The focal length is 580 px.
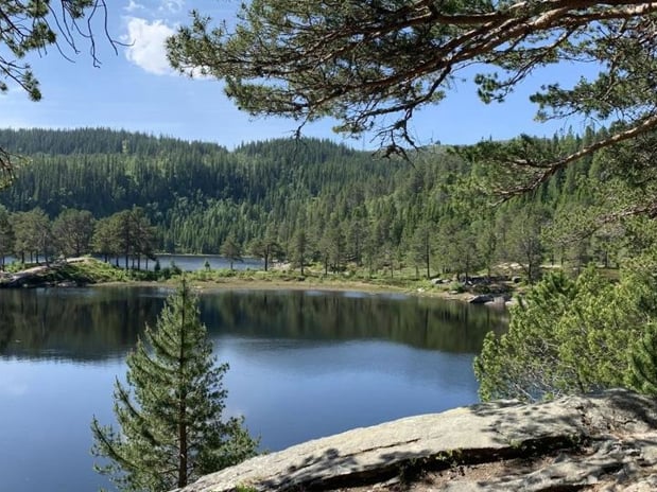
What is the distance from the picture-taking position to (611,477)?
527 cm

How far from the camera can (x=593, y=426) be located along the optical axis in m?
6.42

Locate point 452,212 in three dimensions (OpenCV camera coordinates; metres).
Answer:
(1.98, -0.53, 9.29)

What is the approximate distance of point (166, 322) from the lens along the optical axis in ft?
53.2

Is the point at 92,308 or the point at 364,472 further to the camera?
the point at 92,308

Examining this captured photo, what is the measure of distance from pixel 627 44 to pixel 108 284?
76.0 m

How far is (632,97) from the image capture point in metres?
7.89

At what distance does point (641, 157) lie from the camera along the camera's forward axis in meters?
7.93

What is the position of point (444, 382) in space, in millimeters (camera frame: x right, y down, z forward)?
(5943, 7010, 29970)

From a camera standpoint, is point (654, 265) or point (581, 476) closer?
point (581, 476)

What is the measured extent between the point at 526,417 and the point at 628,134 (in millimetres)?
3740

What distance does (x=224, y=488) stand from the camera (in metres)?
6.69

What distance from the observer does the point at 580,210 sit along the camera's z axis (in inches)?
421

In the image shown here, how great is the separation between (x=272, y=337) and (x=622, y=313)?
104 feet

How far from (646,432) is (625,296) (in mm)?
7621

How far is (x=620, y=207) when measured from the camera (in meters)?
9.36

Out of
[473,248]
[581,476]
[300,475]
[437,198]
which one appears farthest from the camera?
[473,248]

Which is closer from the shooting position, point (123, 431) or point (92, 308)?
point (123, 431)

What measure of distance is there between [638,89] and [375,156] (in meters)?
3.57

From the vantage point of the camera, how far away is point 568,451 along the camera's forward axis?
236 inches

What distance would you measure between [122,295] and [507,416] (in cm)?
6299

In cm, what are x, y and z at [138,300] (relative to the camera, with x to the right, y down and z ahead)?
(-1975, 568, 6051)

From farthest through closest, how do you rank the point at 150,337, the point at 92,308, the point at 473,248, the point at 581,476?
the point at 473,248, the point at 92,308, the point at 150,337, the point at 581,476
